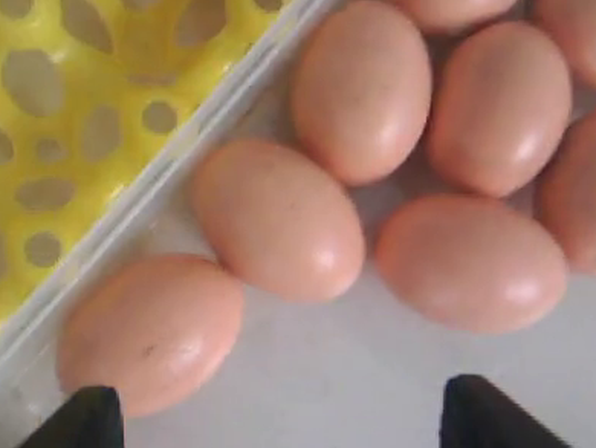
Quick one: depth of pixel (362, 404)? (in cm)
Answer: 25.8 centimeters
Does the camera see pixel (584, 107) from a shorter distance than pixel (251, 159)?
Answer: no
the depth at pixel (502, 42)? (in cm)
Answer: 22.8 centimeters
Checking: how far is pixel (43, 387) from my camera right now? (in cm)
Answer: 24.0 centimeters
